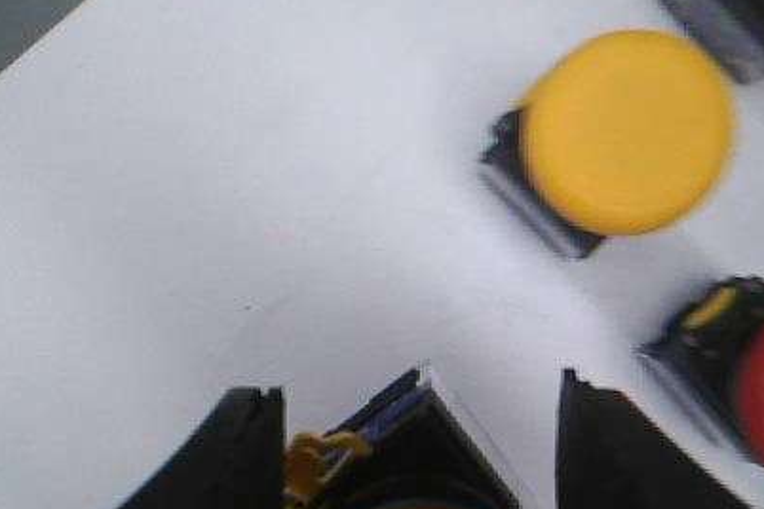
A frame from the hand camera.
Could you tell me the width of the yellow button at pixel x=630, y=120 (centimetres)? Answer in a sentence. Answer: The yellow button at pixel x=630, y=120 is roughly 3.9cm across.
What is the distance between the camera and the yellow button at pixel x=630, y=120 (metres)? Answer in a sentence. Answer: The estimated depth of the yellow button at pixel x=630, y=120 from the camera is 0.168m.
